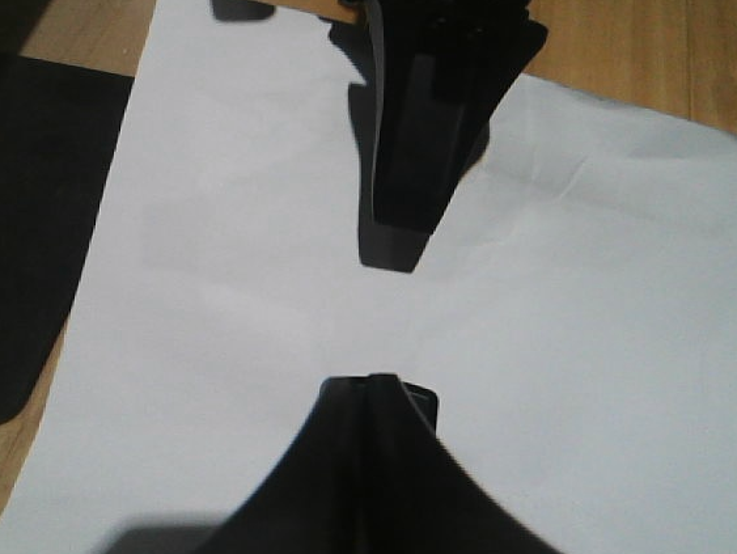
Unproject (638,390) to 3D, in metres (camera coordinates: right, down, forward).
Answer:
(0.103, 0.044, 0.255)

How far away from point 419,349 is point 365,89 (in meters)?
0.133

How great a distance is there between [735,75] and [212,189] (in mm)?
264

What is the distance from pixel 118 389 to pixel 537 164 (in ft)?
0.664

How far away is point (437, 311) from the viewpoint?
10.51 inches

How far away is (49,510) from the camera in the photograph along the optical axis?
0.233m

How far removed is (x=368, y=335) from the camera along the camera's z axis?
0.263 meters

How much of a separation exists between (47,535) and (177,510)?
0.045 meters

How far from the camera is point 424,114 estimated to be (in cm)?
23.0

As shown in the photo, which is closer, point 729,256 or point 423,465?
point 423,465

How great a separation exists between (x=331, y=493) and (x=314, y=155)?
23.4 centimetres

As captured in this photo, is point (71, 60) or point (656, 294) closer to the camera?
point (656, 294)

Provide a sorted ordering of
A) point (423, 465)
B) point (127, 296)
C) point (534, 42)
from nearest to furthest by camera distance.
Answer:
point (423, 465), point (534, 42), point (127, 296)

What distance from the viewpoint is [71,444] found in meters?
0.241

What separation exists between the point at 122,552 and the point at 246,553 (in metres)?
0.193

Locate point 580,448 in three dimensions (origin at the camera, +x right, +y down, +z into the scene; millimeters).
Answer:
(78, 63, 245)

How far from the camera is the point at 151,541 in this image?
23.4cm

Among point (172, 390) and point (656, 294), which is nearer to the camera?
point (172, 390)

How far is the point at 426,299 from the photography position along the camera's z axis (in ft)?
0.884

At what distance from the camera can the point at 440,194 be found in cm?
23.2

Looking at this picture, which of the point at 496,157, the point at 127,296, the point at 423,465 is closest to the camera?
the point at 423,465

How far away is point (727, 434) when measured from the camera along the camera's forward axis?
0.249 metres

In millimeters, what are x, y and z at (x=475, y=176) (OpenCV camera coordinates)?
(48, -46, 295)
